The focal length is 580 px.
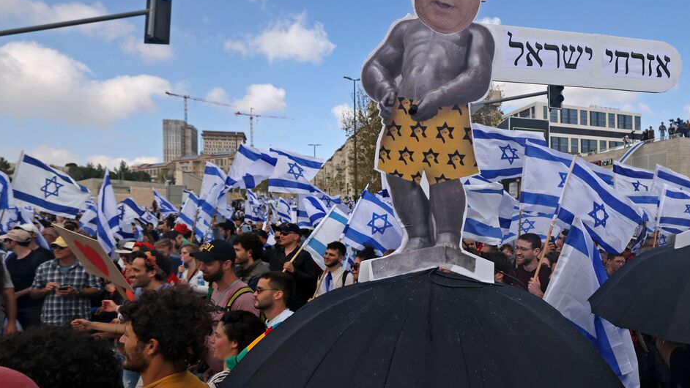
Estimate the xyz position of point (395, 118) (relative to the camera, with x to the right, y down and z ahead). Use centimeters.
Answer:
(30, -45, 342)

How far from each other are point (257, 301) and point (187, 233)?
441 inches

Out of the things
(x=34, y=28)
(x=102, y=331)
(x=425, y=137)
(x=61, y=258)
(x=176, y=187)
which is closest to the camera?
(x=425, y=137)

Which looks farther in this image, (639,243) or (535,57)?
(639,243)

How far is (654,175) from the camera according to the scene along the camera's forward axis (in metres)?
9.91

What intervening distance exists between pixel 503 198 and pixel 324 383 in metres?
6.38

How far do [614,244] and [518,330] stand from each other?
13.4 ft

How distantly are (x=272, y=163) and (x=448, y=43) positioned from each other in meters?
8.89

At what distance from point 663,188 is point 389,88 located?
7.18 m

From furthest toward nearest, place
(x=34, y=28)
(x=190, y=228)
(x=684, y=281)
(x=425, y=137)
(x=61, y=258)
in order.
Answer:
(x=190, y=228) → (x=34, y=28) → (x=61, y=258) → (x=425, y=137) → (x=684, y=281)

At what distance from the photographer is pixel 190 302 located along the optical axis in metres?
2.65

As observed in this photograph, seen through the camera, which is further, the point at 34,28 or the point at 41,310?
the point at 34,28

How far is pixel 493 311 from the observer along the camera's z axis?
203 cm

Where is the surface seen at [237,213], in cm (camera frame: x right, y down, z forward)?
(-601, 107, 3308)

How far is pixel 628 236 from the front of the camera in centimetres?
561

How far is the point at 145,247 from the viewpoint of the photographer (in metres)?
6.46

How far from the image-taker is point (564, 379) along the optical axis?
1906mm

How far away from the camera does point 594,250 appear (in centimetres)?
398

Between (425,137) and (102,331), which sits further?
(102,331)

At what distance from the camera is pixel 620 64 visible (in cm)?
363

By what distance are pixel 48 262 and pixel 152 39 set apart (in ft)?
17.0

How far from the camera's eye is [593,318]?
382 centimetres

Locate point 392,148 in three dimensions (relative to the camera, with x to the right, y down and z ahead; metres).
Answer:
(0.29, -0.28, 3.45)
